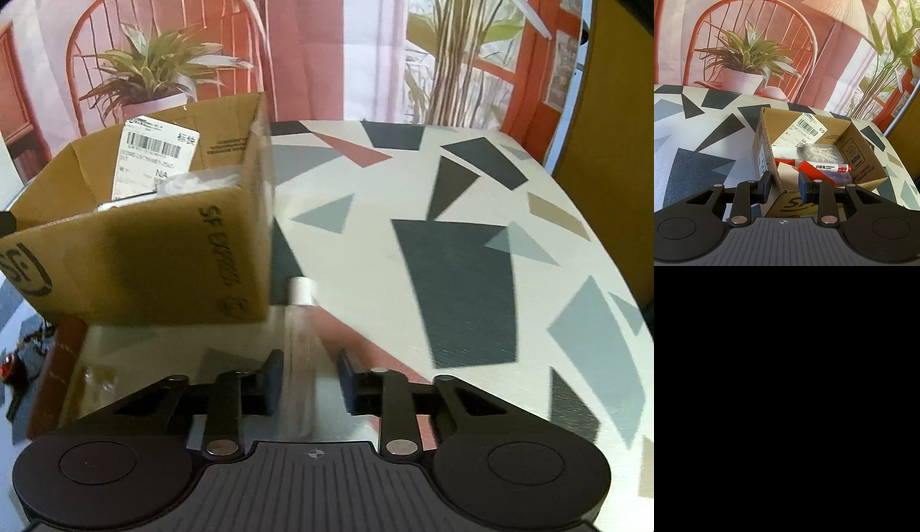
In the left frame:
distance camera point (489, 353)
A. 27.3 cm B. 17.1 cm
B. 17.1 cm
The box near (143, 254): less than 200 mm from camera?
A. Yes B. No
A. Yes
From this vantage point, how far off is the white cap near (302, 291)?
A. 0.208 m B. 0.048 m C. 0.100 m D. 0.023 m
A. 0.208 m
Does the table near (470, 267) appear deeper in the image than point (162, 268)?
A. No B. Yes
B. Yes
